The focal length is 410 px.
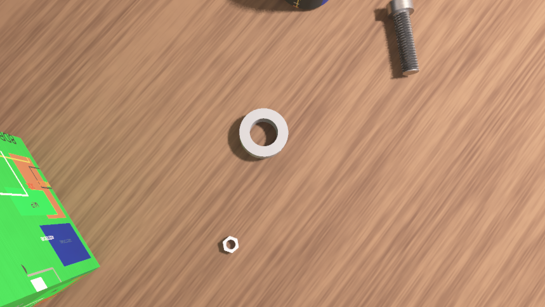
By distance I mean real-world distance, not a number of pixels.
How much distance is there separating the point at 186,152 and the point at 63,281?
18.1 centimetres

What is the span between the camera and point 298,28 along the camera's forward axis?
50.6cm

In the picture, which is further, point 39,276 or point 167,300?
point 167,300

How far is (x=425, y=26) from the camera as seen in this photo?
518 millimetres

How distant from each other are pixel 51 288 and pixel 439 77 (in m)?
0.475

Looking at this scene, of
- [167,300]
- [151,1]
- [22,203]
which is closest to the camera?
[22,203]

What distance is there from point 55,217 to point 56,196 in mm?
42

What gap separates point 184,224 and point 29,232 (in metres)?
0.157

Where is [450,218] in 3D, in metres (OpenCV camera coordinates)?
(0.210, 0.076, 0.488)

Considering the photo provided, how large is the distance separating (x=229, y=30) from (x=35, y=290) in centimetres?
33.9

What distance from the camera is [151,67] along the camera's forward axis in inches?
19.14

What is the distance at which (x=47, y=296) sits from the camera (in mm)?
394

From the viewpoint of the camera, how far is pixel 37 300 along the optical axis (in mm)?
374

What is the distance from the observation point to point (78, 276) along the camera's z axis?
15.88 inches

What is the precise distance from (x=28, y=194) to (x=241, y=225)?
217mm

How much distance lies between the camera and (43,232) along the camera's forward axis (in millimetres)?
379

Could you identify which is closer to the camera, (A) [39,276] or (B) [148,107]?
(A) [39,276]

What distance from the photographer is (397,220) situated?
483 millimetres

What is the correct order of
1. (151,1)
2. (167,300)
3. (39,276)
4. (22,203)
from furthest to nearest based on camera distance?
1. (151,1)
2. (167,300)
3. (22,203)
4. (39,276)

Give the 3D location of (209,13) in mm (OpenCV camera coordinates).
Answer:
(-77, -169, 500)

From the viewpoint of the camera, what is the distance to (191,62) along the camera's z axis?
490 millimetres

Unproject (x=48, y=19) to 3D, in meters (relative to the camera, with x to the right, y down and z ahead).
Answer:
(-0.264, -0.157, 0.485)

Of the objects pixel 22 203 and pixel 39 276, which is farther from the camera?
pixel 22 203
